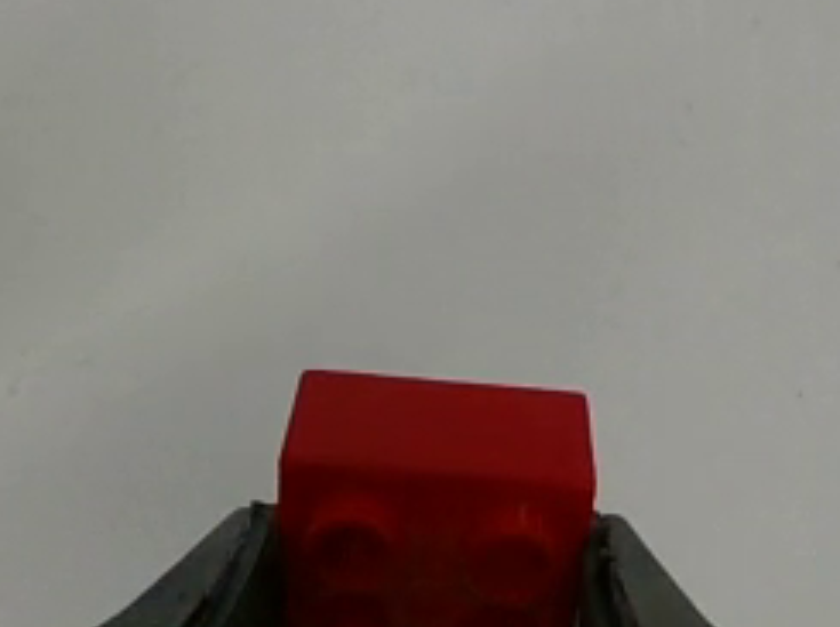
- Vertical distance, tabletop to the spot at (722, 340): 0 centimetres.
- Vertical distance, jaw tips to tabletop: 26 centimetres.
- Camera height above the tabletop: 39 centimetres.
